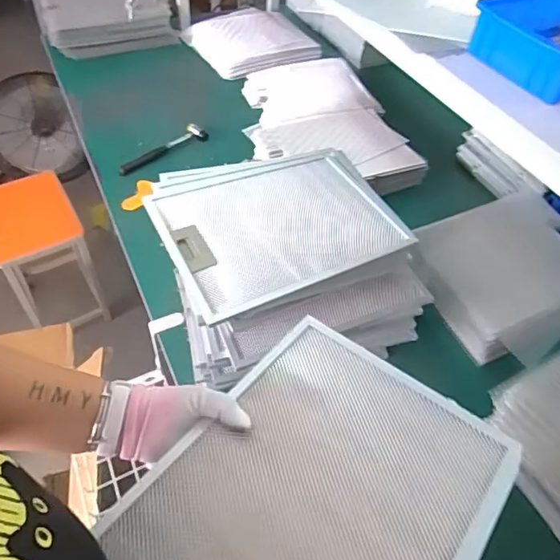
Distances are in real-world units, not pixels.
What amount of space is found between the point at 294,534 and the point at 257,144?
0.93 m

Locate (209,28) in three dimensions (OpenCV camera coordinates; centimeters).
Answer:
(-23.2, -83.2, 159.2)

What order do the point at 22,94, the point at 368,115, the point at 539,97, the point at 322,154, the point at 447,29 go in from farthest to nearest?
the point at 22,94 → the point at 368,115 → the point at 322,154 → the point at 447,29 → the point at 539,97

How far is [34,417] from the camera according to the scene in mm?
474

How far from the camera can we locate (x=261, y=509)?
0.47 m

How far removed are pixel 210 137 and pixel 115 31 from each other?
1.810 feet

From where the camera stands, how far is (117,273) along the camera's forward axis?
87.92 inches

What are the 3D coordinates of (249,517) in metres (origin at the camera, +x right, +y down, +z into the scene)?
(-0.026, 0.207, 0.463)

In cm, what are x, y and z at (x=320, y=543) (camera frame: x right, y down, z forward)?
(3.5, 22.2, 44.9)

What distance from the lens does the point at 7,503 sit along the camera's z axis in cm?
27.1

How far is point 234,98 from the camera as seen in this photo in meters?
1.52

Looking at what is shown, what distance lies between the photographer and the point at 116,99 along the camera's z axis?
165.1 cm

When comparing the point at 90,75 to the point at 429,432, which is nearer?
the point at 429,432

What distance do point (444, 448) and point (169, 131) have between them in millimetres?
1462

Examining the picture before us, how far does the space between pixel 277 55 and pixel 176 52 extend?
324 mm

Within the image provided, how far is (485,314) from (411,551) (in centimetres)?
50.4

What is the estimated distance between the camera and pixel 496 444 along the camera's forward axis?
47.9 centimetres

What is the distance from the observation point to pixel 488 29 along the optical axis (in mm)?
664

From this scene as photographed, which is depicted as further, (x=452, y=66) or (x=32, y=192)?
(x=32, y=192)

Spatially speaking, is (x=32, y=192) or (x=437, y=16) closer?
(x=437, y=16)

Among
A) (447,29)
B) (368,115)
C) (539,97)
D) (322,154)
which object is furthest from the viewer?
(368,115)

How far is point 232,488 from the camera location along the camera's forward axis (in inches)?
18.82
